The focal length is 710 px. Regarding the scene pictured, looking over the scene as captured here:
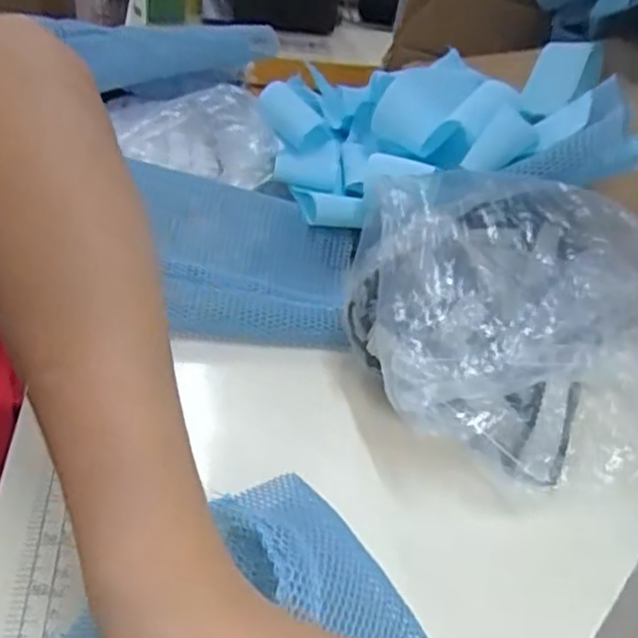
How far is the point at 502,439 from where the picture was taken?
360mm

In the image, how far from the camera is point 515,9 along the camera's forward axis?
77.9 centimetres

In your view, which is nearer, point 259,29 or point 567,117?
point 567,117

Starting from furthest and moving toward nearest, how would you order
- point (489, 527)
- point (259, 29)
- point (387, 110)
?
1. point (259, 29)
2. point (387, 110)
3. point (489, 527)

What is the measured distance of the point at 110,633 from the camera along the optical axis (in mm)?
181

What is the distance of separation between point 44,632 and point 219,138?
0.38 metres

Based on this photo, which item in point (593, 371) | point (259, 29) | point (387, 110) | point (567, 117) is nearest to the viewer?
point (593, 371)

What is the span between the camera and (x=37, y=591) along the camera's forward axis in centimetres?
29.4

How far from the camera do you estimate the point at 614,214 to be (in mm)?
397

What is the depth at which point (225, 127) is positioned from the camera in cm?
56.0

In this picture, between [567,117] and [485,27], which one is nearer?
[567,117]

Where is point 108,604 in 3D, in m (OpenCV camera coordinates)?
(-0.056, 0.076, 0.183)

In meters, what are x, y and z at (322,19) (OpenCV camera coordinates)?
(0.005, -0.432, 1.061)

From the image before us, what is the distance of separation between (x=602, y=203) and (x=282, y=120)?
247mm

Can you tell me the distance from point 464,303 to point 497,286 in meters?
0.03

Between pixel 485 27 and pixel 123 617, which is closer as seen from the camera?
pixel 123 617

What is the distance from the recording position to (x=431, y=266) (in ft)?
1.21

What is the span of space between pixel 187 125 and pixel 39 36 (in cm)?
28.2

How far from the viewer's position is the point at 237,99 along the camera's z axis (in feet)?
1.86

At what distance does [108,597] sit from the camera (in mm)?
184

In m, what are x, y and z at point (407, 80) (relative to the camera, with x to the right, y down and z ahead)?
(0.069, -0.185, 0.569)

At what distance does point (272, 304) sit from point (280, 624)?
28.7cm
